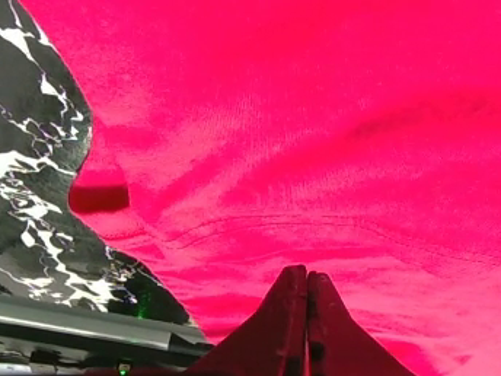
**How far laterally do the gripper fingers have to travel to be aligned with the cloth at (468, 86)? Reply in plain English.**
About 4.2 centimeters to the right.

**Along the gripper's pointing direction, how far is the fingertip plane from the cloth at (468, 86)? Reply in plain English.**
The cloth at (468, 86) is 4.2 centimeters ahead.

